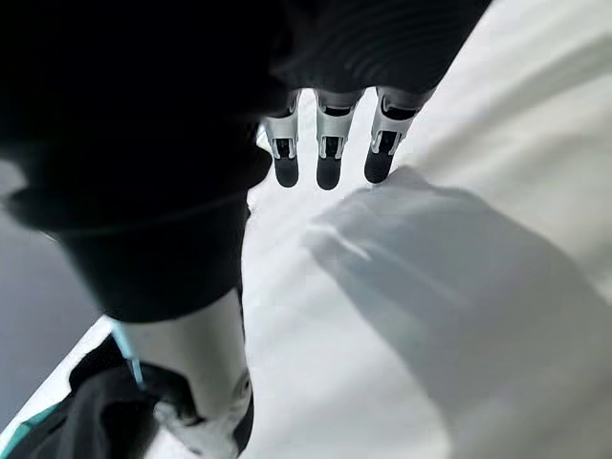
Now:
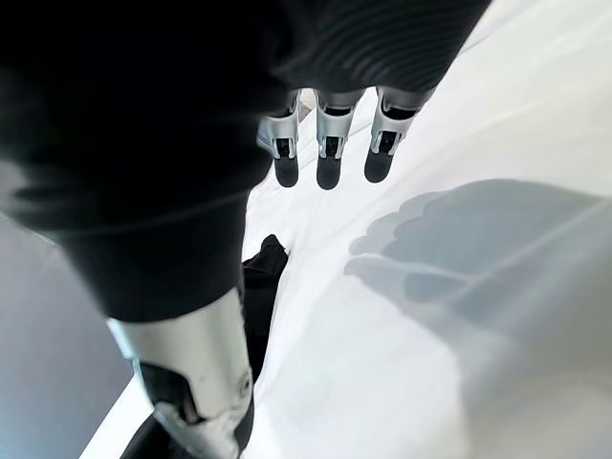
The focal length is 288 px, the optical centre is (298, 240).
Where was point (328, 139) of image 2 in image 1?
on the gripper
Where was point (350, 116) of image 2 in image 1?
on the gripper
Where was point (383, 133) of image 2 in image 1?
on the gripper
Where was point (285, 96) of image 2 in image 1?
on the gripper
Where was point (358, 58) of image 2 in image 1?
on the gripper
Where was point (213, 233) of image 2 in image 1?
on the gripper
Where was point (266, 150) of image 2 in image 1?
on the gripper
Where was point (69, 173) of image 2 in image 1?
on the gripper
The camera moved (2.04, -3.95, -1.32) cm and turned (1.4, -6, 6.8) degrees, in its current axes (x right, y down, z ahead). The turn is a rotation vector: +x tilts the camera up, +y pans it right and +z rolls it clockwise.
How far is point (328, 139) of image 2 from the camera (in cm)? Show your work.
In image 1: it moves with the camera, so can't triangulate
Estimated depth ~ 15.9 cm
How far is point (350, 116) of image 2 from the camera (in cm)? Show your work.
In image 1: it moves with the camera, so can't triangulate
Estimated depth ~ 14.4 cm
